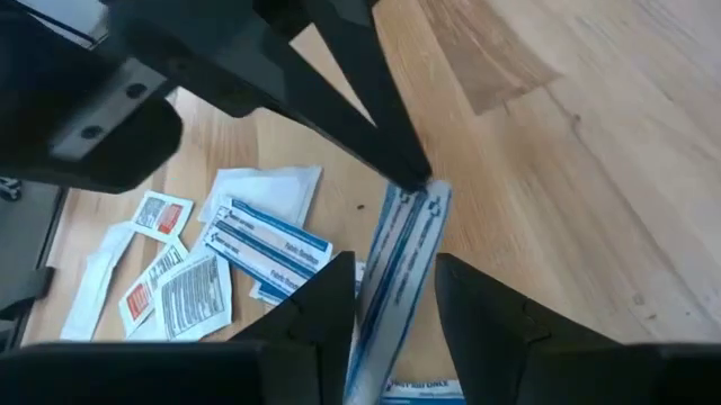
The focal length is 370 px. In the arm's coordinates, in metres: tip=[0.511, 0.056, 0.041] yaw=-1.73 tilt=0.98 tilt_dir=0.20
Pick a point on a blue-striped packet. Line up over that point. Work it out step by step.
Blue-striped packet: pixel (268, 248)
Spot straight below the gripper: (443, 303)
Gap right in the picture ~ -0.091 m
Gap up in the picture ~ 0.040 m
Picture right, in the arm's axes = (cos(yaw), sin(yaw)) = (cos(-1.73), sin(-1.73)) = (-0.159, -0.987)
Picture up, in the arm's axes = (-sin(yaw), cos(yaw)) = (0.987, -0.159)
Move = gap right * picture right + gap up * picture up = -0.091 * (-0.159, -0.987) + 0.040 * (0.987, -0.159) = (0.054, 0.083) m
Goal = tip + move = (0.511, 0.056) + (0.054, 0.083) = (0.565, 0.139) m
Distance to move = sqrt(0.054**2 + 0.083**2) = 0.099 m
Lined up already (within 0.02 m)? 0.099 >= 0.02, so no
